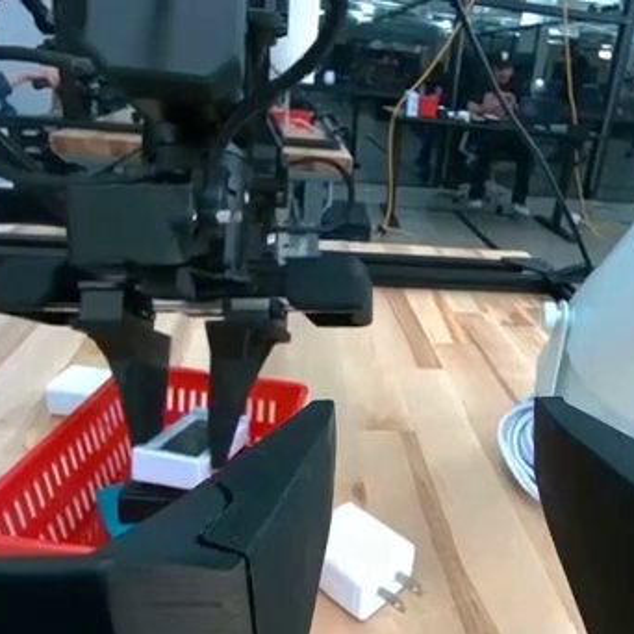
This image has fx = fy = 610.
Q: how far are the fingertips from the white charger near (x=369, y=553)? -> Around 20.0 cm.
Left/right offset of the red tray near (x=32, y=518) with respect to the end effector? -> 17.6 cm left.
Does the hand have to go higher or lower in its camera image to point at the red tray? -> Down.
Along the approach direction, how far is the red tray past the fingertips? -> Around 13.2 cm.
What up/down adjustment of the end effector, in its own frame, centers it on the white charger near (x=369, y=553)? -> 14.6 cm down.
